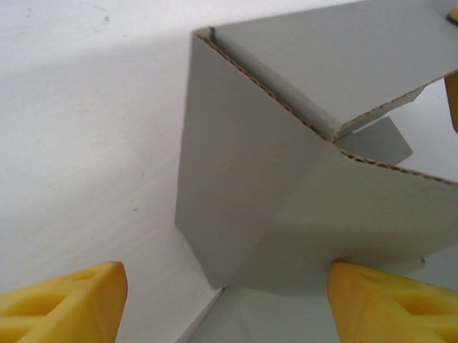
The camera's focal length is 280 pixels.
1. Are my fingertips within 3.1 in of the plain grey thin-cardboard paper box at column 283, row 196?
yes
